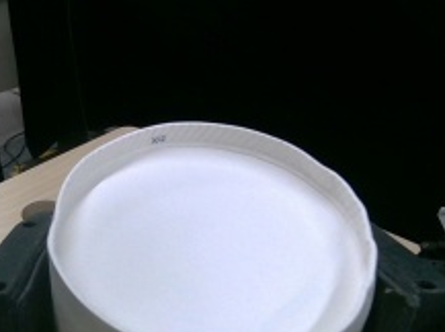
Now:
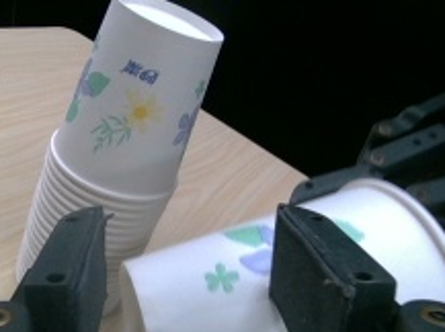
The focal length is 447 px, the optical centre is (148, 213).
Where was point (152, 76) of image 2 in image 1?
out of view
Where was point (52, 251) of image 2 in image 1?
on the gripper
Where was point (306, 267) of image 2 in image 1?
on the gripper
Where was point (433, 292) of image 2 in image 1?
out of view
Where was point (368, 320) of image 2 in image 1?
on the gripper
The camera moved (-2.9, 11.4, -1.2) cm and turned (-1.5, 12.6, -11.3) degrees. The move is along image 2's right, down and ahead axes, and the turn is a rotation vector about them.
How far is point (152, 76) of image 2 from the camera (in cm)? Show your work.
Same point in image 1: out of view, so can't triangulate
Depth ≈ 18.8 cm
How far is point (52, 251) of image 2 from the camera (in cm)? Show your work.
Same point in image 1: it moves with the camera, so can't triangulate
Depth ≈ 8.2 cm
